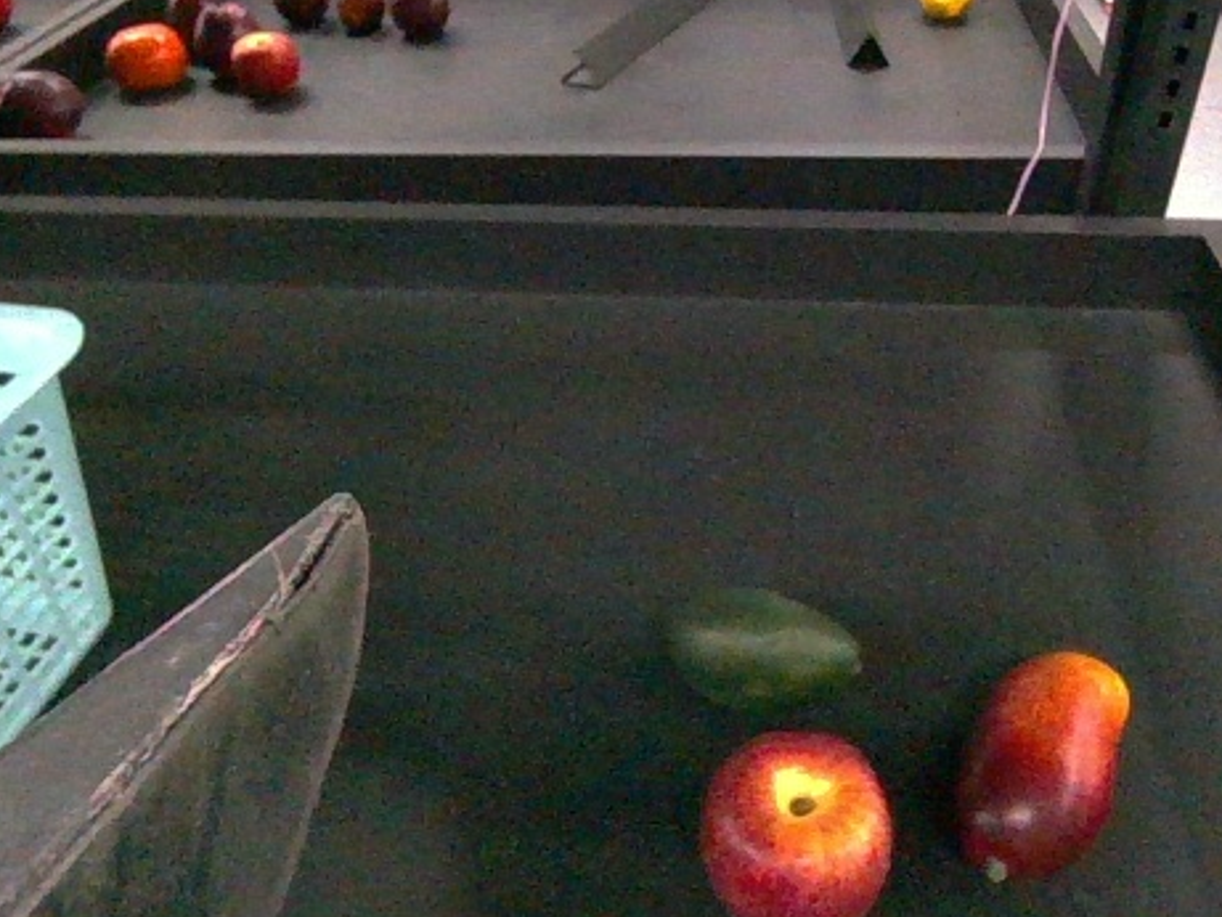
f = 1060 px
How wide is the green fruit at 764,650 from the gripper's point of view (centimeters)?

~6.0 cm

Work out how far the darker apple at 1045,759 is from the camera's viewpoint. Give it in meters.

~0.461 m

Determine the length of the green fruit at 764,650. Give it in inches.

~3.8 in

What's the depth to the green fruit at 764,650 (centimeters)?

~51.8 cm

